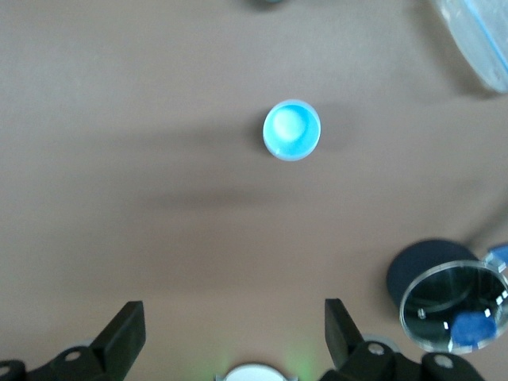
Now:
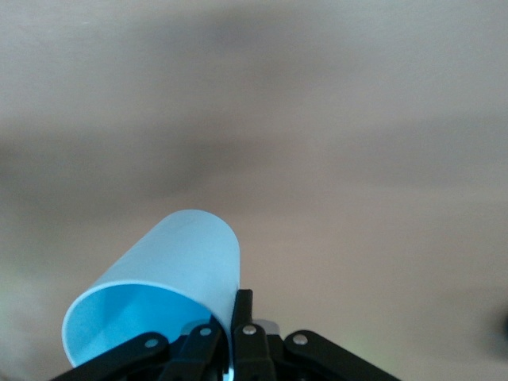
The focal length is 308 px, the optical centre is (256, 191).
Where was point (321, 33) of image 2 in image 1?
[237, 68]
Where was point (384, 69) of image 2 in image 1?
[275, 89]
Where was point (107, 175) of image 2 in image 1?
[92, 162]
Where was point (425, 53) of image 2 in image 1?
[296, 80]
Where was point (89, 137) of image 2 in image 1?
[83, 133]
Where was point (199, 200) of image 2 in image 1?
[159, 181]
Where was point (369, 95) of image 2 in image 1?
[268, 105]
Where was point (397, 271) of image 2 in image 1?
[304, 238]
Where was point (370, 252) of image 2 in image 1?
[283, 222]
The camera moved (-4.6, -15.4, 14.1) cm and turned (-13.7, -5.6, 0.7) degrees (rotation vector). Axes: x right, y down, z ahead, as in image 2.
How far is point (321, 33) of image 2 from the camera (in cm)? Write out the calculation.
In image 1: (237, 68)
Lens distortion: small
With the camera's turn undone = (237, 68) rotated by (13.7, 5.6, -0.7) degrees = (265, -28)
Shift in y = -28 − 33 = -61 px
Pixels from centre = -28 − 191 = -219 px
Depth = (focal length × move down − pixels from centre × move ahead) ÷ shift = (308 × (-15.4) − (-219) × 14.1) ÷ (-61) = (-4743.2 − (-3087.9)) ÷ (-61) = -1655.3 ÷ (-61) = 27.1 cm
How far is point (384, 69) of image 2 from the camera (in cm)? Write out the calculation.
In image 1: (275, 89)
Lens distortion: small
With the camera's turn undone = (275, 89) rotated by (13.7, 5.6, -0.7) degrees = (308, -4)
Shift in x = 308 − 384 = -76 px
Pixels from centre = 308 − 256 = 52 px
Depth = (focal length × move right − pixels from centre × move ahead) ÷ shift = (308 × (-4.6) − 52 × 14.1) ÷ (-76) = (-1416.8 − 733.2) ÷ (-76) = -2150 ÷ (-76) = 28.3 cm
